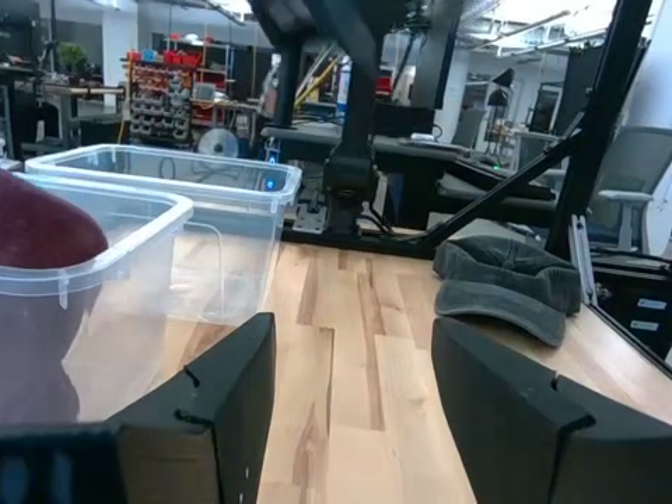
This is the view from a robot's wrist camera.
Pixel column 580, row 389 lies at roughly 0.071 meters from the camera.
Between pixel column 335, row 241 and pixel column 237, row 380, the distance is 0.689 meters.
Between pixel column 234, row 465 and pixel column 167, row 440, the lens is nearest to pixel column 167, row 440.
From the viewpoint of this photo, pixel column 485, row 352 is 0.086 meters away.
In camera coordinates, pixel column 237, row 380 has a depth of 0.070 meters.
